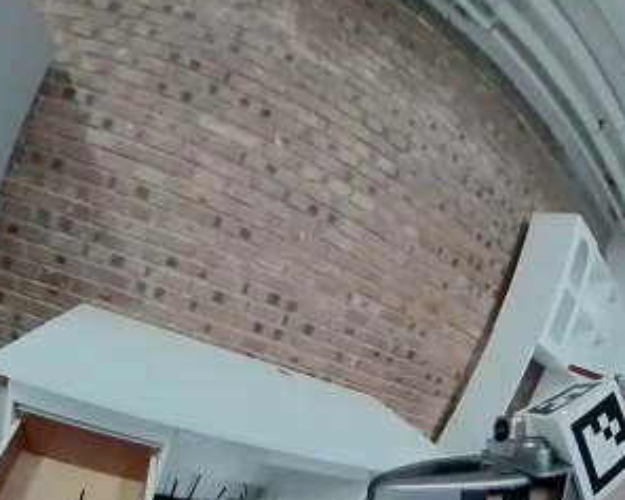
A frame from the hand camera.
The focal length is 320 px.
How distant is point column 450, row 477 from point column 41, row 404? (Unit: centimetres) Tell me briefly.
Looks like 63.3 centimeters.
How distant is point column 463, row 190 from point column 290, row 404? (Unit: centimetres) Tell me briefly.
Looks like 129.5 centimeters.
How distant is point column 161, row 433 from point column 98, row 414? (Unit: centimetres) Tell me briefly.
Looks like 12.7 centimeters.
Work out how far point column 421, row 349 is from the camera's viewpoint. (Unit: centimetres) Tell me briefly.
Looks like 146.9 centimeters.
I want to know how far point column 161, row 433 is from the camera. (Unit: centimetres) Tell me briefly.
Looks like 47.8 centimeters.
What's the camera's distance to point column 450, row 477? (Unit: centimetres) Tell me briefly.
It's 17.6 centimeters away.
